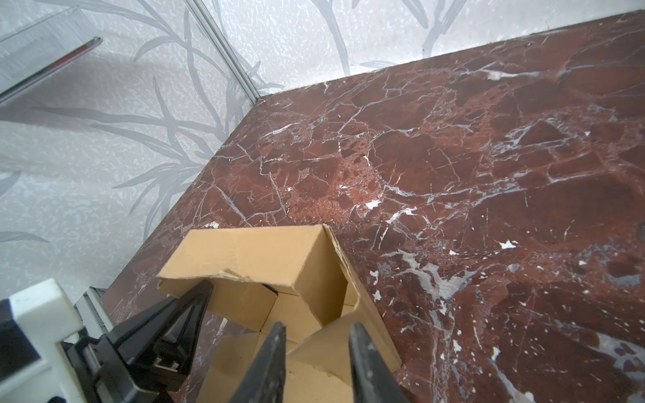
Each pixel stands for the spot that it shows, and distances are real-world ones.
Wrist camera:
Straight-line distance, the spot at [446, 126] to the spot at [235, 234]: three hundred fifty millimetres.
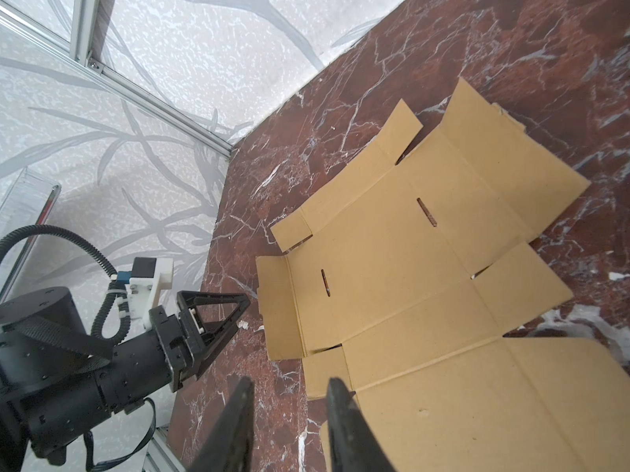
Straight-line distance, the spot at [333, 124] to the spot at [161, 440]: six hundred ninety-six millimetres.
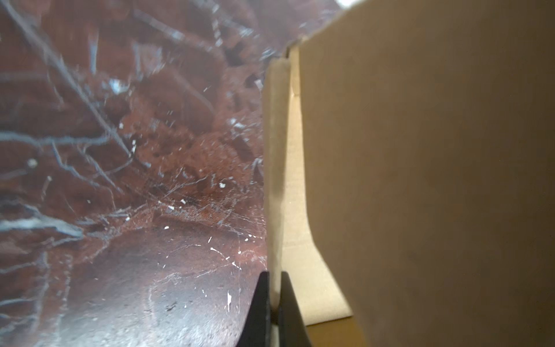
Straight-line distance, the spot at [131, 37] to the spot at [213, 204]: one hundred sixty-seven millimetres.
